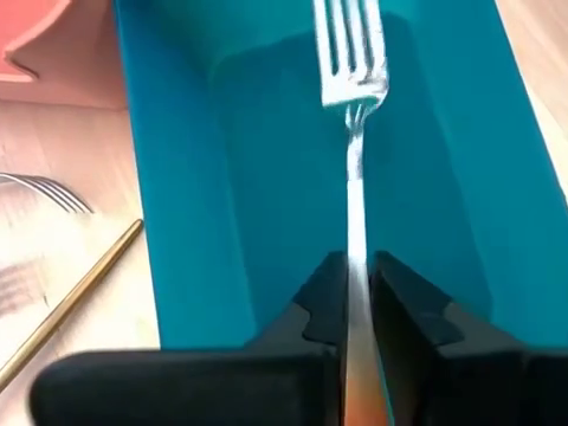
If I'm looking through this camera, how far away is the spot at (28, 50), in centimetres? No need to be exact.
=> roughly 14 centimetres
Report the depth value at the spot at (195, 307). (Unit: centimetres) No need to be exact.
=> roughly 14 centimetres
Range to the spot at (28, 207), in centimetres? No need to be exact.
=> roughly 22 centimetres
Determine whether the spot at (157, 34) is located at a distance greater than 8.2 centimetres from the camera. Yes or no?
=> yes
